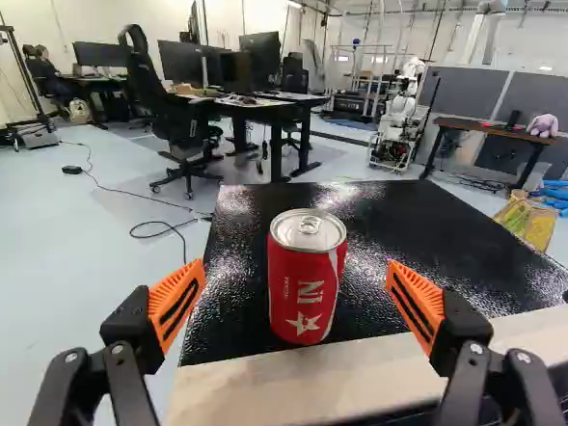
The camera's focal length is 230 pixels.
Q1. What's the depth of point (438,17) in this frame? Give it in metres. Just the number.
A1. 5.399

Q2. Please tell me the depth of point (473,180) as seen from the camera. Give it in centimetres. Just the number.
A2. 264.4

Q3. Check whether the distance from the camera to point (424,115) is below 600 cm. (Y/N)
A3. Y

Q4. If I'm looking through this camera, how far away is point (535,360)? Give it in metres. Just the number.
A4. 0.090

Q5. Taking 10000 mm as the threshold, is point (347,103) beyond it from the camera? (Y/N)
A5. N

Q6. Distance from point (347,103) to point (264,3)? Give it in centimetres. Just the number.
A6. 326.3

